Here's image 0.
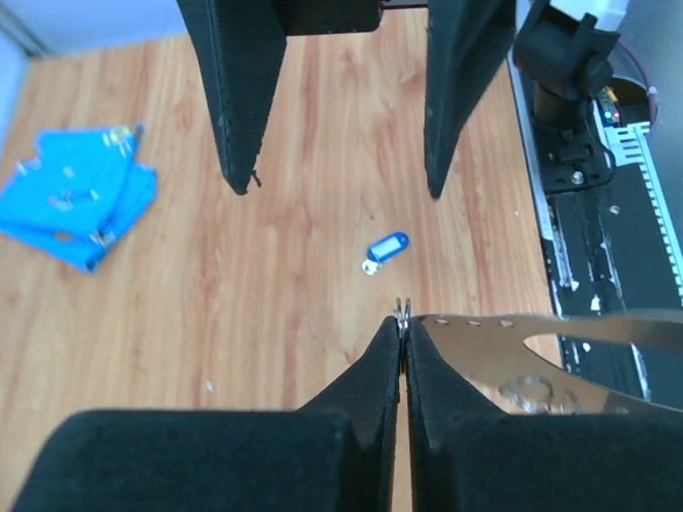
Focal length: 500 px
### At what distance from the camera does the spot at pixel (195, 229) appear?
0.620 m

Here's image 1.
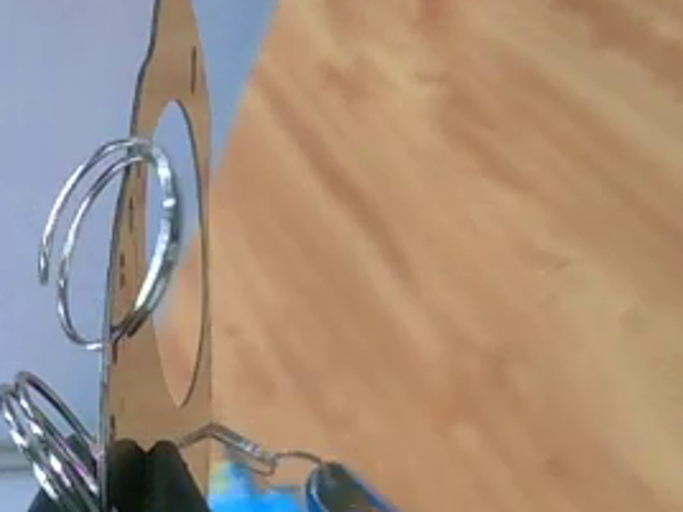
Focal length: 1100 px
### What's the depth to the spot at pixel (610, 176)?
0.573 m

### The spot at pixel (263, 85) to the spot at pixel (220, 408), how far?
0.257 m

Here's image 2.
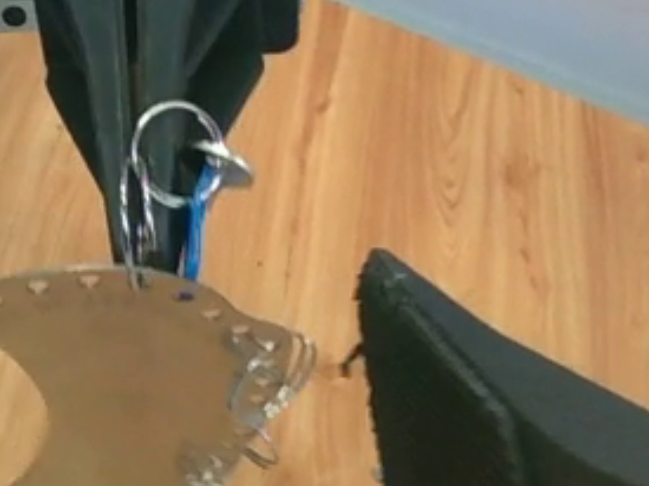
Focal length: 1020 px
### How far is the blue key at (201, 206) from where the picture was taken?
0.188 m

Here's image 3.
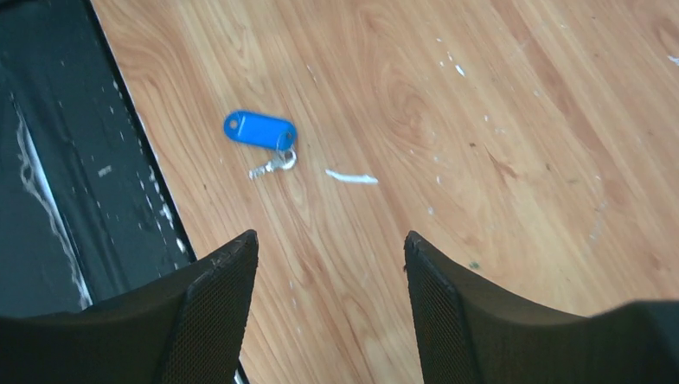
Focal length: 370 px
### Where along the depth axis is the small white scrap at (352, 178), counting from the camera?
0.242 m

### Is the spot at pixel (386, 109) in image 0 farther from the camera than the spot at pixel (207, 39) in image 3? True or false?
true

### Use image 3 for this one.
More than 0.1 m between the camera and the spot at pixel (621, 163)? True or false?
true

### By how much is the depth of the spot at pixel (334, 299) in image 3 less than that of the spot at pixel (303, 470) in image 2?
0.420 m

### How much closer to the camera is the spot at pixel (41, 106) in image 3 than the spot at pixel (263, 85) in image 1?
0.602 m

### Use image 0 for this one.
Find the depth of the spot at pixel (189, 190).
0.648 m

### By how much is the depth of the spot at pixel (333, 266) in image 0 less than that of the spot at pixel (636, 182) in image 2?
0.348 m

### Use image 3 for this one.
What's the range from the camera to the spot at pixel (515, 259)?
0.232 m

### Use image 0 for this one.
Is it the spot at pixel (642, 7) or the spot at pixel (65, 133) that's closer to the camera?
the spot at pixel (642, 7)

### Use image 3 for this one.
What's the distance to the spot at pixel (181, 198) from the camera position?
0.240 m

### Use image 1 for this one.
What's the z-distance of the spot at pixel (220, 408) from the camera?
0.883 m

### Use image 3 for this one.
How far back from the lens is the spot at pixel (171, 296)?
0.084 m

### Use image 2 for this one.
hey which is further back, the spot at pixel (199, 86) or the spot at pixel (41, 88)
the spot at pixel (41, 88)

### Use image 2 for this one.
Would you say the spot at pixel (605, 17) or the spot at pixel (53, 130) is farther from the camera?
the spot at pixel (605, 17)

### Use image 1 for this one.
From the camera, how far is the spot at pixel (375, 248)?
0.724 m

